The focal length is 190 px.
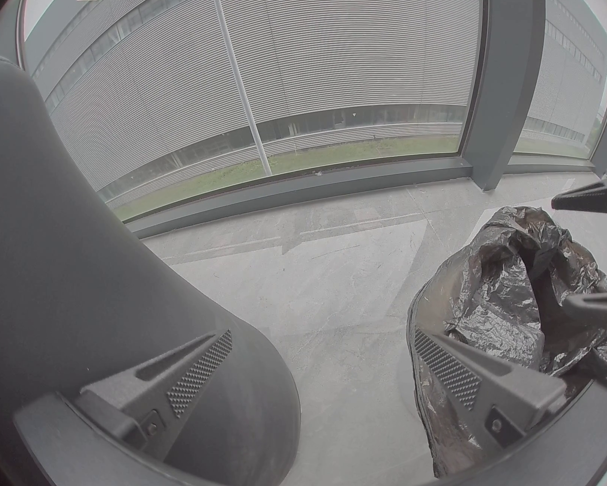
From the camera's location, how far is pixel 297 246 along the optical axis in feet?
1.495

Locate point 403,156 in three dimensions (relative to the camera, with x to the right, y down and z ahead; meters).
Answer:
(0.308, -0.269, 0.523)

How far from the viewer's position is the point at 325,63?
0.342m

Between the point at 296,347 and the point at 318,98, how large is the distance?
54.8 centimetres

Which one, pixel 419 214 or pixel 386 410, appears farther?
pixel 419 214

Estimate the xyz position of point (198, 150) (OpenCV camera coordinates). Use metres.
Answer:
(-0.303, -0.256, 0.484)

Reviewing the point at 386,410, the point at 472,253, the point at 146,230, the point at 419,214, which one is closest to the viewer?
the point at 472,253

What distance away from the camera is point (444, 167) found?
1.569 feet

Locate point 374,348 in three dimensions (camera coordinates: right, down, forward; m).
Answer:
(0.117, 0.180, 0.293)

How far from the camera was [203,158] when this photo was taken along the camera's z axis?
50.3cm

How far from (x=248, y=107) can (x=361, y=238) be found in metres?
0.426

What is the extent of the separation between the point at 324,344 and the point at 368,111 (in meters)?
0.554

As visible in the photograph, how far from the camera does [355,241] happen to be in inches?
17.05

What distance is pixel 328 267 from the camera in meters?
0.407

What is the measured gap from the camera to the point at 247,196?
1.791 feet

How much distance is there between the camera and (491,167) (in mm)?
388

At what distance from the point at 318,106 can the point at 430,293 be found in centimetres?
49.5

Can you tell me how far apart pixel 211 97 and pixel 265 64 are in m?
0.153

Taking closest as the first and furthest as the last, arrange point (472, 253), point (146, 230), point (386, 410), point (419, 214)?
point (472, 253) → point (386, 410) → point (419, 214) → point (146, 230)

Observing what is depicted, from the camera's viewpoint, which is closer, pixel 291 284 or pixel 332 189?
pixel 291 284

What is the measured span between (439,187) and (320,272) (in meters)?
0.448

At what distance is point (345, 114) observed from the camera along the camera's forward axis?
1.439 feet

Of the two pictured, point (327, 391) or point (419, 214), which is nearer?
point (327, 391)
